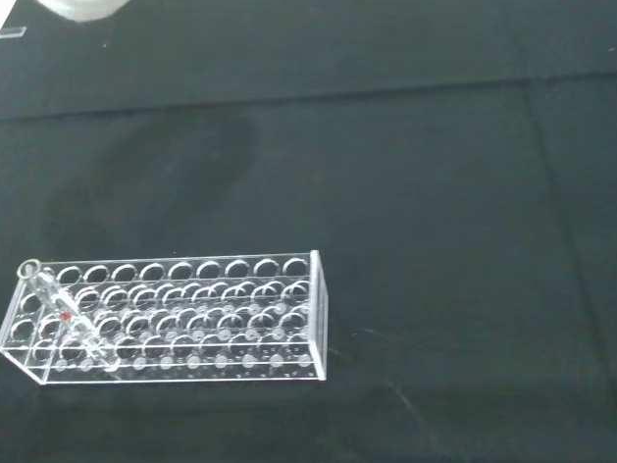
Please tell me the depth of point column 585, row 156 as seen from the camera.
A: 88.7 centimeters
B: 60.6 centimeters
B
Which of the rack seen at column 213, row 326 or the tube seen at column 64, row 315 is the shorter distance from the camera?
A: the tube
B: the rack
A
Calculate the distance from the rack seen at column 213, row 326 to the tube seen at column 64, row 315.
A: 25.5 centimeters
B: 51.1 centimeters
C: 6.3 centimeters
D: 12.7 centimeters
D
